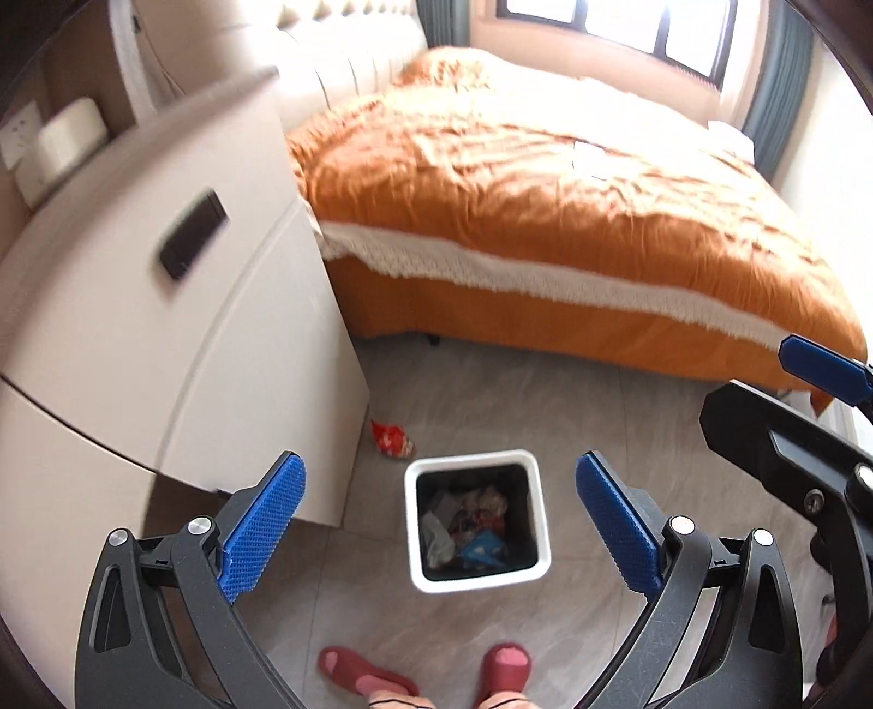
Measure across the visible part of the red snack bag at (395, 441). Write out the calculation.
True span ≈ 10.0 cm
Opposite edges: (374, 437), (414, 445)
Apparent span = √((414 - 374)² + (445 - 437)²) = 41 px
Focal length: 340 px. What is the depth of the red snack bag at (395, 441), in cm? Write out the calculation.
Distance = focal length · true span / apparent span = 340 · 10.0 / 41 = 82.9 cm
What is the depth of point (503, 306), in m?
0.685
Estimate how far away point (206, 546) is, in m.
0.059
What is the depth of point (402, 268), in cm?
59.8
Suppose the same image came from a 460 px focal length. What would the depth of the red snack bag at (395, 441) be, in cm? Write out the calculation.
Distance = focal length · true span / apparent span = 460 · 10.0 / 41 = 112.2 cm
